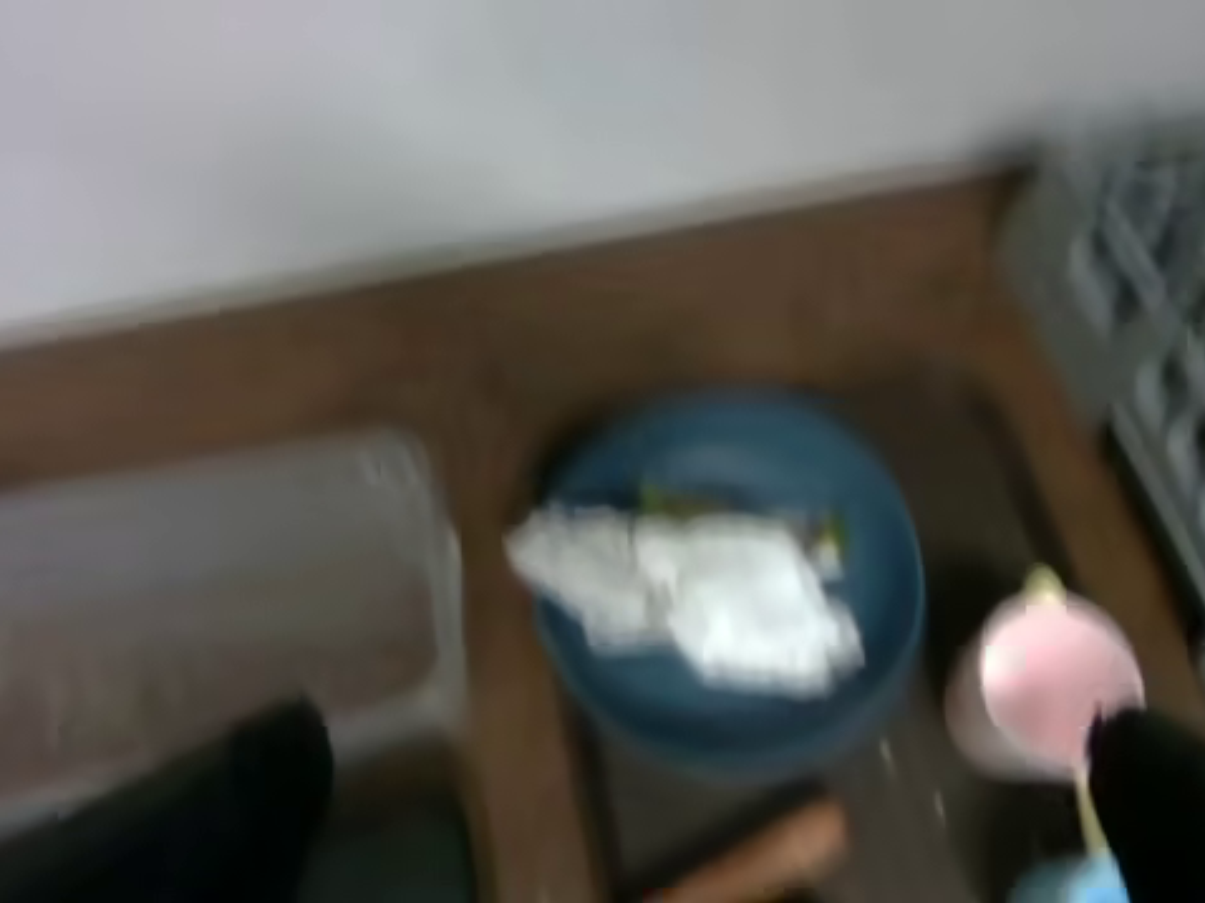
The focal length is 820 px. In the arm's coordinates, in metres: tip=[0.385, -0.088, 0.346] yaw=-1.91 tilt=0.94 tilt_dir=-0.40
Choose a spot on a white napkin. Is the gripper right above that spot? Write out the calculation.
White napkin: pixel (699, 583)
Going straight down, the gripper lands at: (640, 851)
Gap right in the picture ≈ 0.023 m
Gap up in the picture ≈ 0.118 m
Picture right, in the arm's axes = (cos(yaw), sin(yaw)) = (cos(-1.91), sin(-1.91)) = (-0.333, -0.943)
Picture up, in the arm's axes = (-sin(yaw), cos(yaw)) = (0.943, -0.333)
Move = gap right · picture right + gap up · picture up = 0.023 · (-0.333, -0.943) + 0.118 · (0.943, -0.333) = (0.104, -0.061) m
Goal = tip + move = (0.385, -0.088) + (0.104, -0.061) = (0.489, -0.149) m
Distance to move = √(0.104² + (-0.061)²) = 0.121 m
Lined up (within 0.02 m)? 0.121 ≥ 0.02, so no
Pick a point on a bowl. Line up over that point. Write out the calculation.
Bowl: pixel (744, 450)
Going straight down, the gripper lands at: (640, 851)
Gap right in the picture ≈ 0.050 m
Gap up in the picture ≈ 0.212 m
Picture right, in the arm's axes = (cos(yaw), sin(yaw)) = (cos(-1.91), sin(-1.91)) = (-0.333, -0.943)
Picture up, in the arm's axes = (-sin(yaw), cos(yaw)) = (0.943, -0.333)
Move = gap right · picture right + gap up · picture up = 0.050 · (-0.333, -0.943) + 0.212 · (0.943, -0.333) = (0.183, -0.118) m
Goal = tip + move = (0.385, -0.088) + (0.183, -0.118) = (0.568, -0.206) m
Distance to move = √(0.183² + (-0.118)²) = 0.218 m
Lined up already (within 0.02 m)? 0.218 ≥ 0.02, so no
